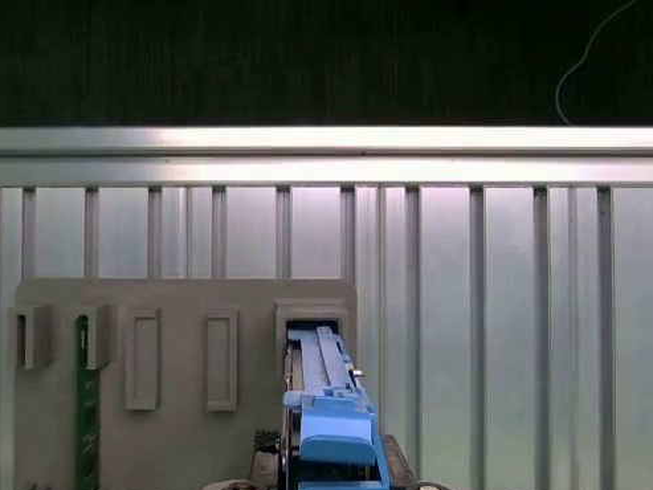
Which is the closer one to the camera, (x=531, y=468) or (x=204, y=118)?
(x=531, y=468)

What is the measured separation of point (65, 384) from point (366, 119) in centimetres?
94.1

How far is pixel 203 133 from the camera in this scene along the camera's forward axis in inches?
12.39

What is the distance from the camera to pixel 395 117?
3.758ft

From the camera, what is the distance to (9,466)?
1.026 feet

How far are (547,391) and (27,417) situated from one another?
31.9 cm

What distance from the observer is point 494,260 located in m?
0.331

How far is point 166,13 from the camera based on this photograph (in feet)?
3.650

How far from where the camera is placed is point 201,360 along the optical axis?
0.308 meters

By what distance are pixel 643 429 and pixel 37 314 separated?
0.371 metres

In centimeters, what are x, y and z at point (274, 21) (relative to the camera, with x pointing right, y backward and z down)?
(-11.3, -112.6, -48.9)

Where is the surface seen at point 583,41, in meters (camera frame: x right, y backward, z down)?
(0.565, -1.169, -0.449)

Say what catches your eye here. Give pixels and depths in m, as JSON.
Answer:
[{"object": "thin green circuit board", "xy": [81, 416], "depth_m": 0.287}]

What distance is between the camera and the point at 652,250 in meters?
0.336

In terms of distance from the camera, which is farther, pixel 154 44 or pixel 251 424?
pixel 154 44

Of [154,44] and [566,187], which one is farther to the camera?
[154,44]

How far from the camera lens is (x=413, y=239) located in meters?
0.328

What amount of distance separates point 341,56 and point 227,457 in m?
0.989
